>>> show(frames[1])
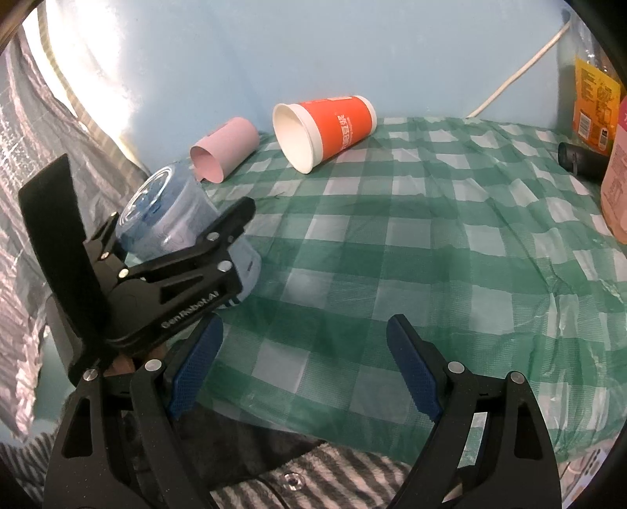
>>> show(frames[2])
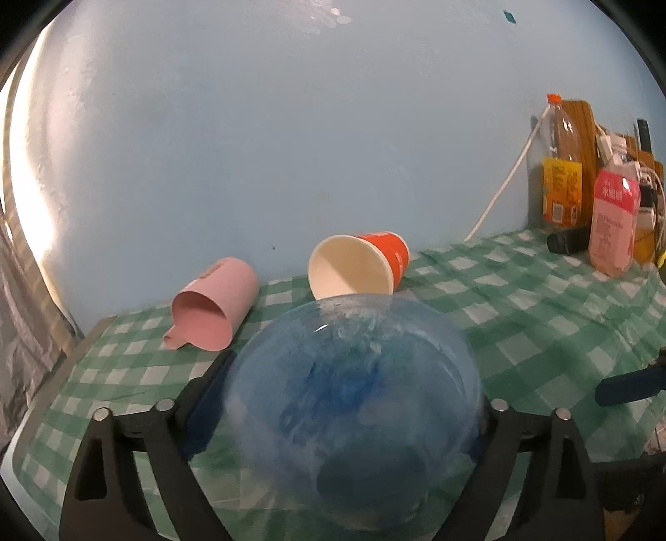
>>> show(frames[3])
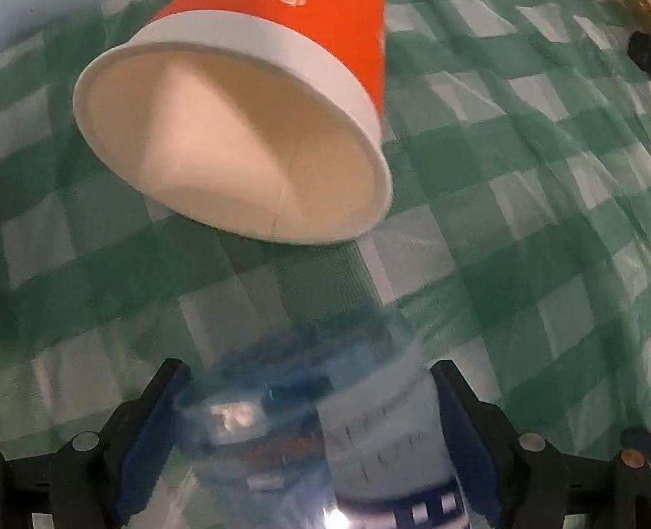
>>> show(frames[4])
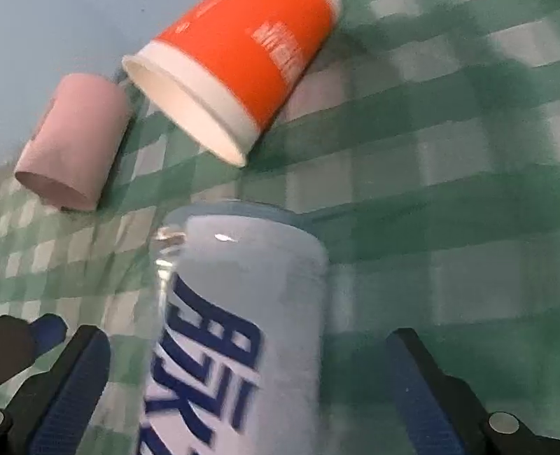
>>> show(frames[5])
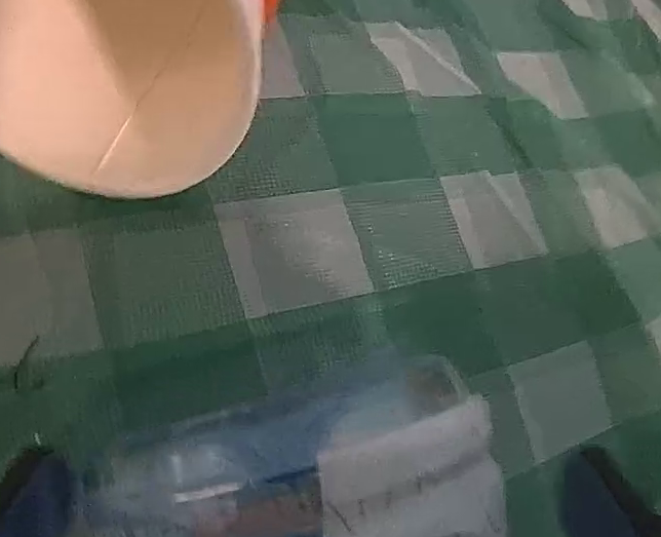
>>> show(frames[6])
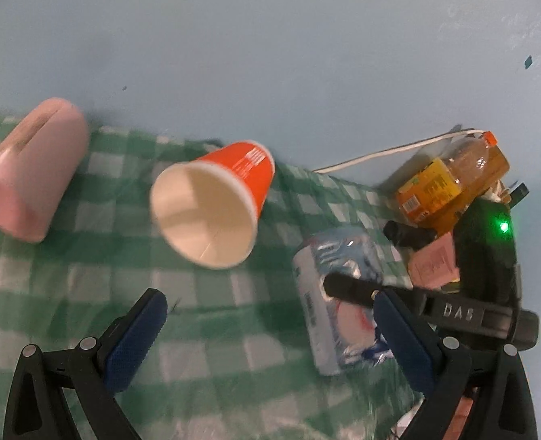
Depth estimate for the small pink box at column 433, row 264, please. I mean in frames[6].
~14 in
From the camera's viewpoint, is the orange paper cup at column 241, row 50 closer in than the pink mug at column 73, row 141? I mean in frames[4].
yes
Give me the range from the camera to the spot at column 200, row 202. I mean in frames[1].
~6 in
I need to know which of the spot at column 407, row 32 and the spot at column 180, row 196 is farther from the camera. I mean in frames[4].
the spot at column 180, row 196
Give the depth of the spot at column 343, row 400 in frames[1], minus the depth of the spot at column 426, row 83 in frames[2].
-6 in
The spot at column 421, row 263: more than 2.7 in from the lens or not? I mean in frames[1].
yes
